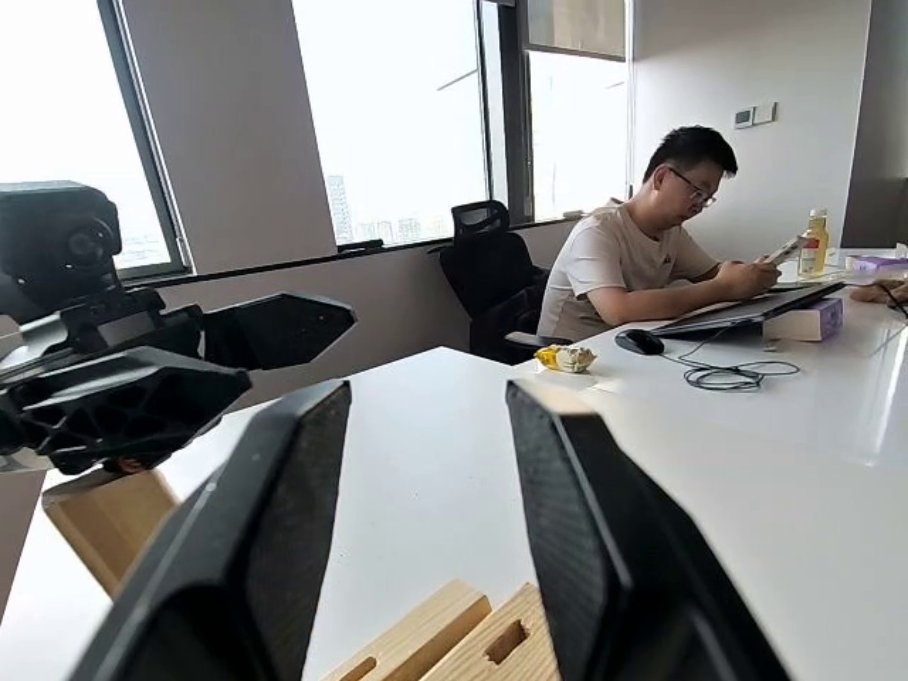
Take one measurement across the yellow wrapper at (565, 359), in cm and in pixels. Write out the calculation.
True size ≈ 9.1 cm
Opposite edges: (535, 356), (591, 362)
Size in pixels = sqrt((591 - 535)^2 + (362 - 356)^2) = 56 px
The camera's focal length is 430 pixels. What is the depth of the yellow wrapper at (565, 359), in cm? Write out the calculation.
Distance from the camera = focal length * true size / size in pixels = 430 * 9.1 / 56 = 69.9 cm
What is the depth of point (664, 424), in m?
0.514
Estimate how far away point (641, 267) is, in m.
1.072
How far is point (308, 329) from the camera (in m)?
0.194
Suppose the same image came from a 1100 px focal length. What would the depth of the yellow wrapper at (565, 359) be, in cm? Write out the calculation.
Distance from the camera = focal length * true size / size in pixels = 1100 * 9.1 / 56 = 178.8 cm
